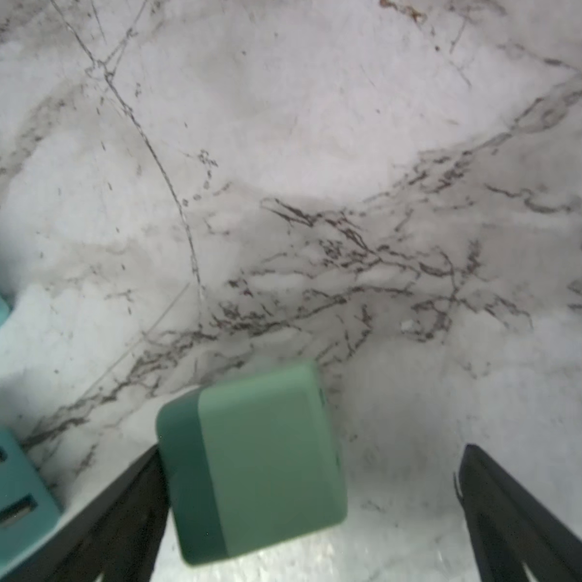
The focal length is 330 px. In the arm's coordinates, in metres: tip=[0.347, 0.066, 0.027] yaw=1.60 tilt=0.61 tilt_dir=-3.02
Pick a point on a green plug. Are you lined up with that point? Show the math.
Green plug: pixel (269, 463)
Where the gripper would land if lowered vertically: (315, 464)
Offset right in the image ≈ -0.010 m
Offset up in the image ≈ 0.006 m
Image right, in the arm's axes = (cos(yaw), sin(yaw)) = (cos(1.60), sin(1.60)) = (-0.029, 1.000)
Image up, in the arm's axes = (-sin(yaw), cos(yaw)) = (-1.000, -0.029)
Move = offset right × image right + offset up × image up = -0.010 × (-0.029, 1.000) + 0.006 × (-1.000, -0.029) = (-0.006, -0.010) m
New position = tip + move = (0.347, 0.066) + (-0.006, -0.010) = (0.341, 0.056) m
Length of the move = √((-0.006)² + (-0.010)²) = 0.012 m
Lined up (within 0.02 m)? 0.012 < 0.02, so yes
